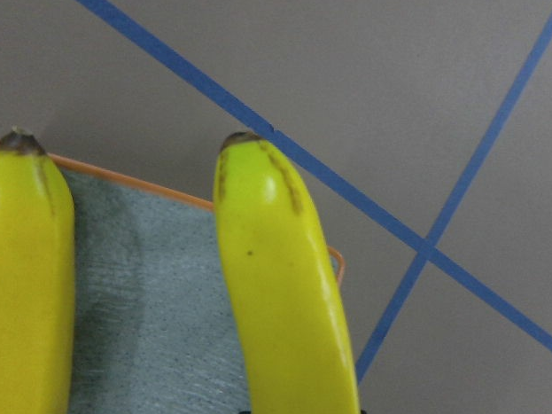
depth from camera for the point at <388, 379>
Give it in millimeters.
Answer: 278
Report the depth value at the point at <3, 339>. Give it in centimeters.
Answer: 15.0
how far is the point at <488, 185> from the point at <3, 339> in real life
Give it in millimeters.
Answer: 298
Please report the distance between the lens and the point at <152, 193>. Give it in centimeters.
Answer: 17.4
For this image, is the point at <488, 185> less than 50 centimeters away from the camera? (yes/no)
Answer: yes
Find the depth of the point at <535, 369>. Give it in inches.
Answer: 12.4
